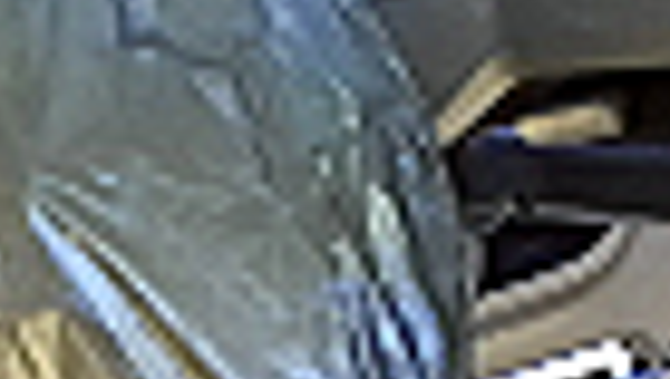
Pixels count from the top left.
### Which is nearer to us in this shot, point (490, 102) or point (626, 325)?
Point (490, 102).

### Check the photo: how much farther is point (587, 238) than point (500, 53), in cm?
About 22.1cm.

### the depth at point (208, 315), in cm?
About 13.3cm.

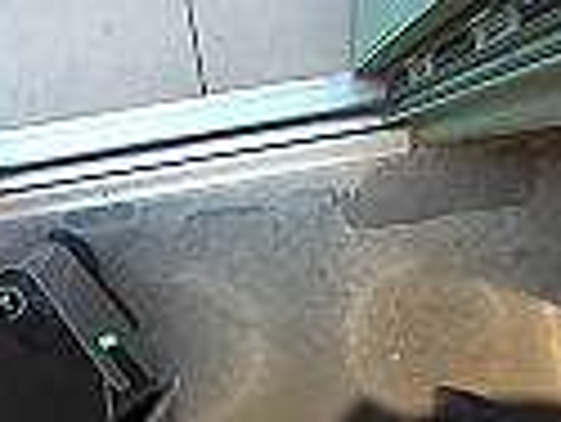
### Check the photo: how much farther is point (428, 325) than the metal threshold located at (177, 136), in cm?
About 13.8cm.

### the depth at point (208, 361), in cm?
About 99.9cm.

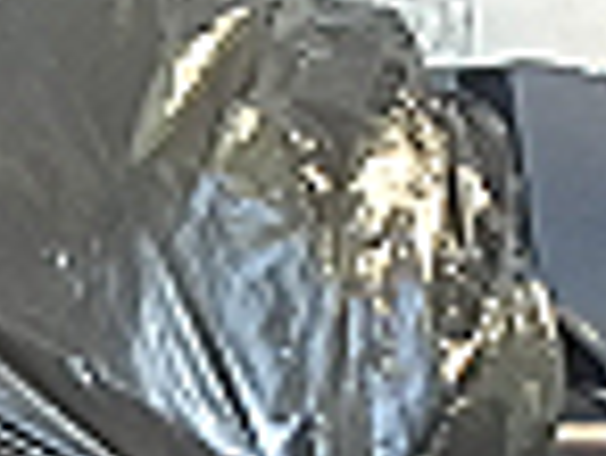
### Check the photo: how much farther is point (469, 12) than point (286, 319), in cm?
About 85.4cm.

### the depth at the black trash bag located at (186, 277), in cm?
About 13.5cm.

